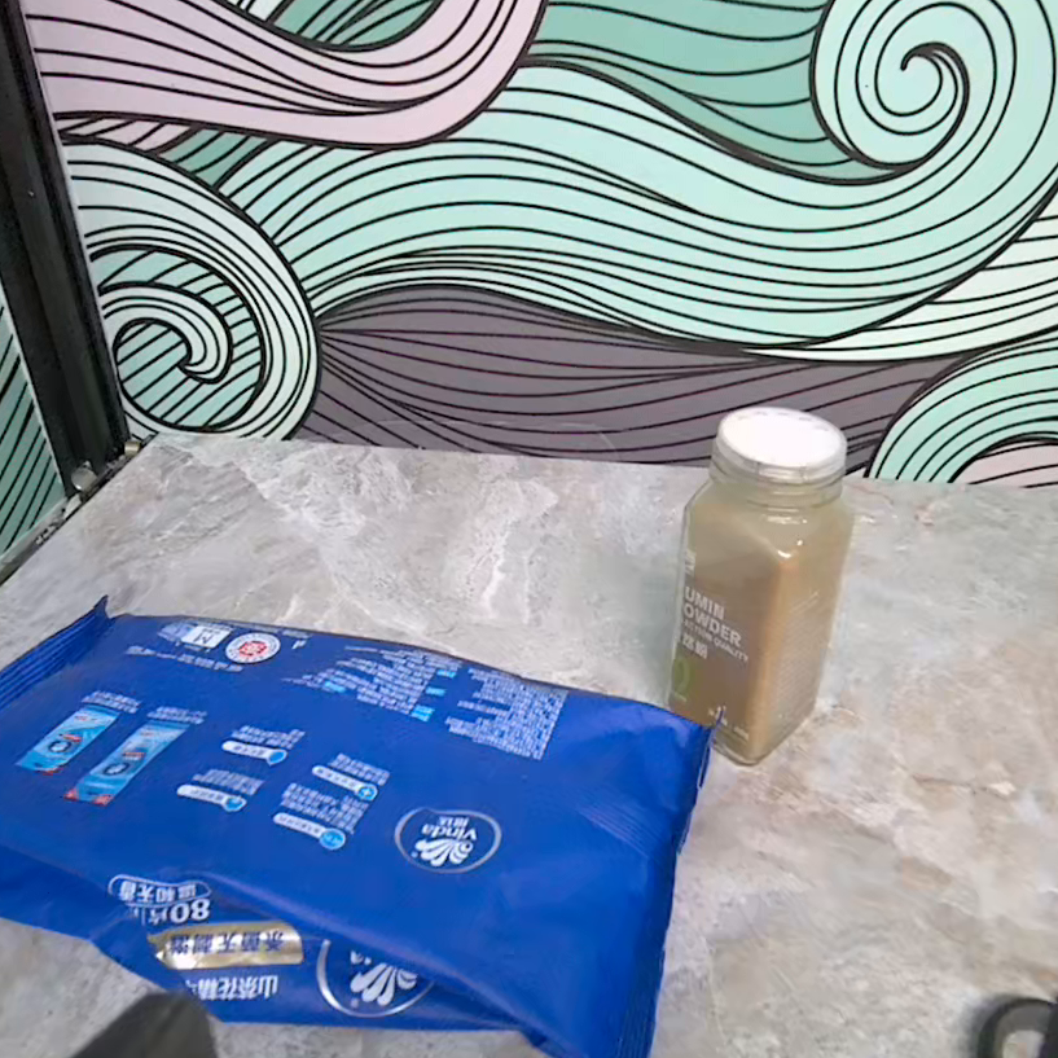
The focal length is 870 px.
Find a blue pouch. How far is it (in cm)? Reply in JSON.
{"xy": [346, 829], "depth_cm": 23.0}
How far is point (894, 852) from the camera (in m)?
0.28
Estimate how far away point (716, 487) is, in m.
0.27
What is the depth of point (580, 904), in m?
0.23
